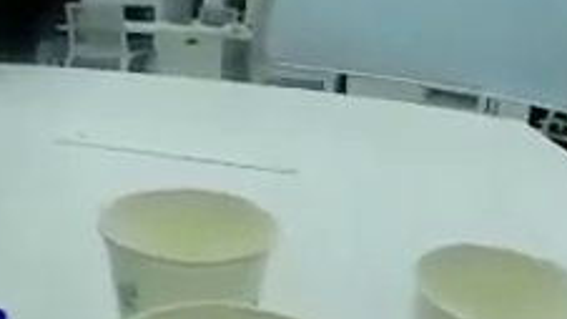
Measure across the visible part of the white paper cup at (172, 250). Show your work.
Physical span ≈ 6.6 cm
Endpoints: (109, 258), (273, 239)
Apparent span = √((273 − 109)² + (258 − 239)²) = 165 px
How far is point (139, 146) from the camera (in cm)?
62.3
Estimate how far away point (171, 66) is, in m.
3.327
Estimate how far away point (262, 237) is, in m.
0.217
